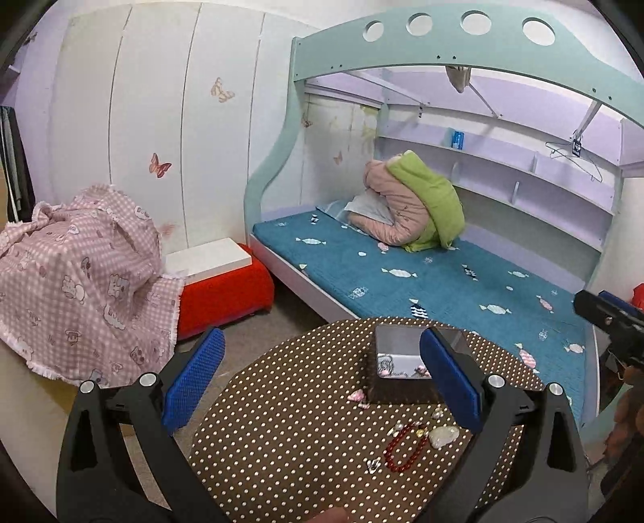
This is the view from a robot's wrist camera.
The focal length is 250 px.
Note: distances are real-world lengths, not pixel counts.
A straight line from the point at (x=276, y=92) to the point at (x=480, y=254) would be one hundred sixty-three centimetres long.
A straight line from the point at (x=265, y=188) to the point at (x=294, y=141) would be thirty-five centimetres long.
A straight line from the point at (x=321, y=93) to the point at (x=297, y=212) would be eighty-five centimetres long.
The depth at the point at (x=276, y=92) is one hundred twenty centimetres.
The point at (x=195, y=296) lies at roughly one hundred five centimetres from the camera.
